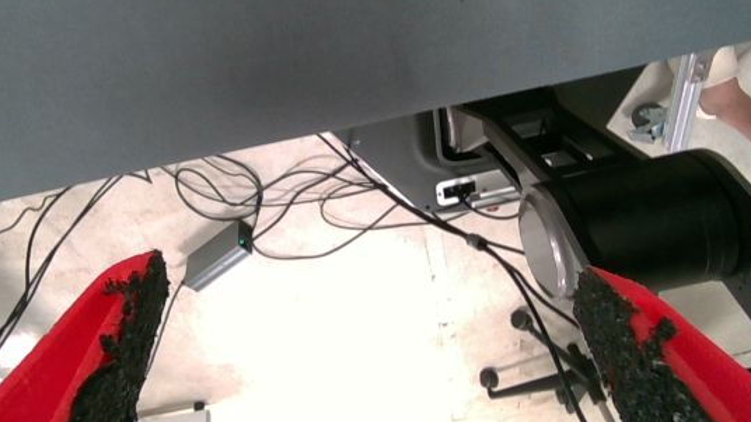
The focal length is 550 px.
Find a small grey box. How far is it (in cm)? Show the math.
Pixel: (217, 257)
Opposite edges: (182, 282), (253, 229)
Span in the image = √((253 - 182)² + (282 - 229)²) = 89 px
True span ≈ 23.6 cm
Distance from the camera = focal length × true span / span in the image = 550 × 23.6 / 89 = 145.8 cm
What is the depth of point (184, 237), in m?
1.491
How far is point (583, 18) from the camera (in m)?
0.195
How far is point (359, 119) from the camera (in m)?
0.212
